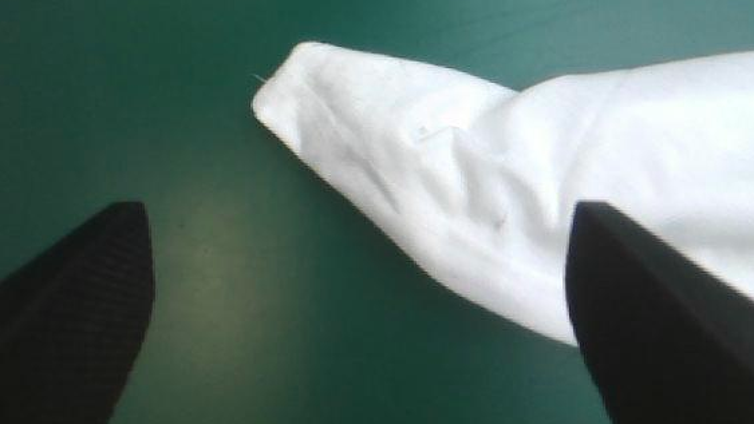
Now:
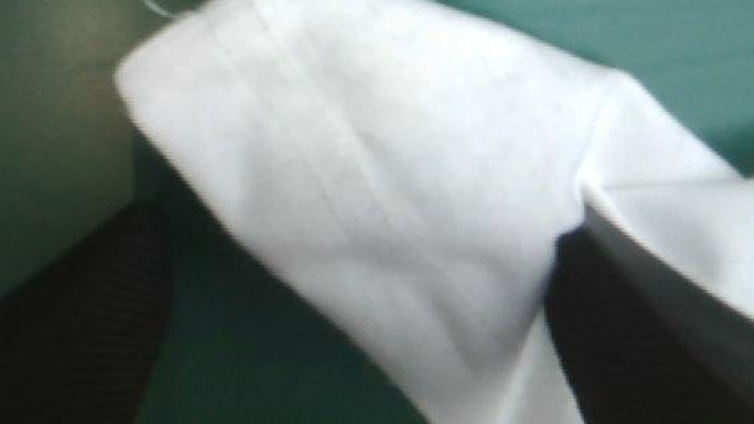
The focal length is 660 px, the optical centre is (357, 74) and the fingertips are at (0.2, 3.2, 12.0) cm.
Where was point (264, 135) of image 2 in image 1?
[302, 116]
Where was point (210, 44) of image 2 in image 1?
[277, 87]
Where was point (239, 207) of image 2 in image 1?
[298, 146]
